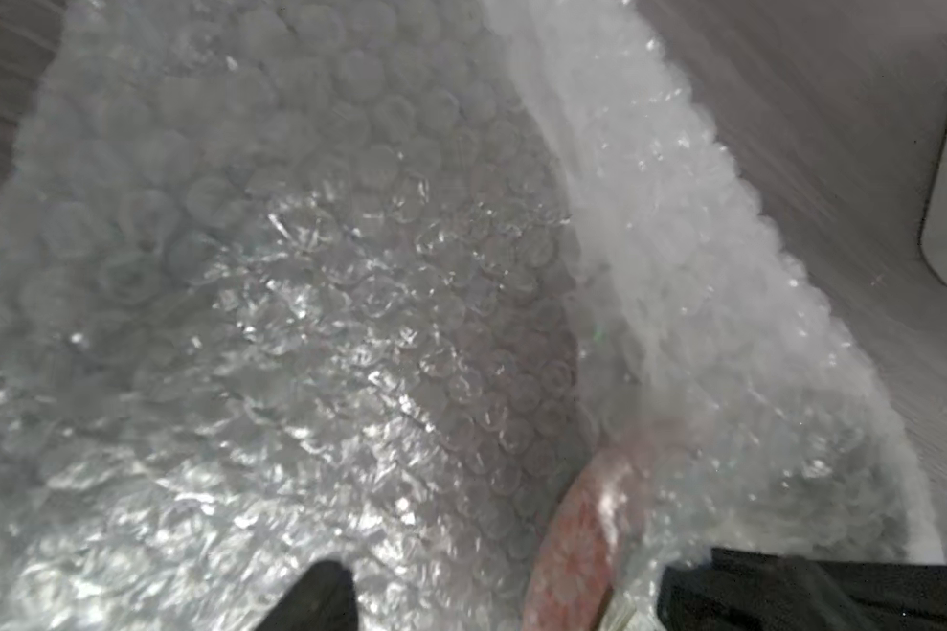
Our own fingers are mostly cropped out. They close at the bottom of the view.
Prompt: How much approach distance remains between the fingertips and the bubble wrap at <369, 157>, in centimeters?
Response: About 6.9 centimeters.

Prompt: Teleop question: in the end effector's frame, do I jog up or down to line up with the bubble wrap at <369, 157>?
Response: The gripper should go up.

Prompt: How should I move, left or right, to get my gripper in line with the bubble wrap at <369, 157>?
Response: Pretty sure it's left.

